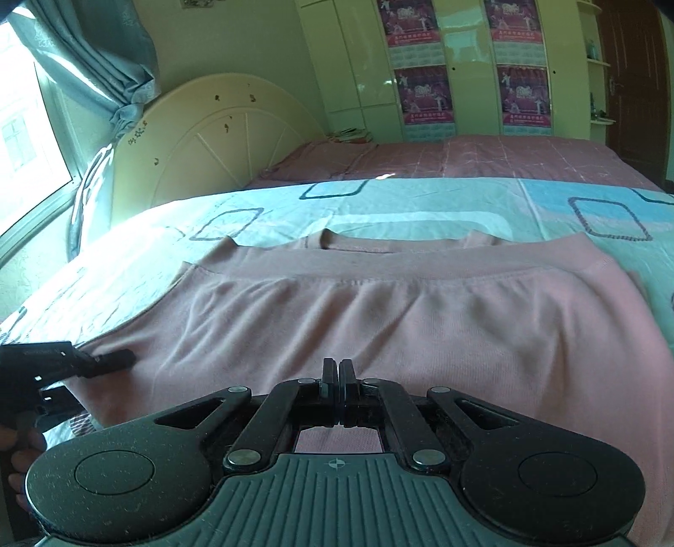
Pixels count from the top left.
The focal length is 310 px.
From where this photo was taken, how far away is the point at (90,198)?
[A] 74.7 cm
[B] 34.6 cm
A

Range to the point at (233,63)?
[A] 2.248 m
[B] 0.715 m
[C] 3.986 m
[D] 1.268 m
D

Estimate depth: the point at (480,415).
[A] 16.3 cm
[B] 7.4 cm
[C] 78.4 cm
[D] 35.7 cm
B

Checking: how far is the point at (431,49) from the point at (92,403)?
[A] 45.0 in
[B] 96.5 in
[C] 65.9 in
B

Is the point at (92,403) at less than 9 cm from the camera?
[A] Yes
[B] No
B

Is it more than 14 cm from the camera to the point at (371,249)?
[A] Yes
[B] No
A

